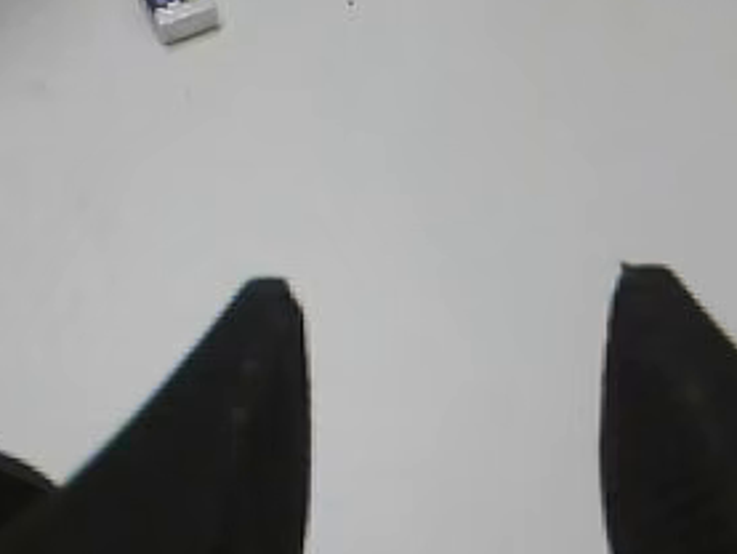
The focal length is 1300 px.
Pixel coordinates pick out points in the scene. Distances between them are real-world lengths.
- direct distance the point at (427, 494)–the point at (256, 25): 17.5 centimetres
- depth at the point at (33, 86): 43.1 centimetres
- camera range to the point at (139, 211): 40.4 centimetres
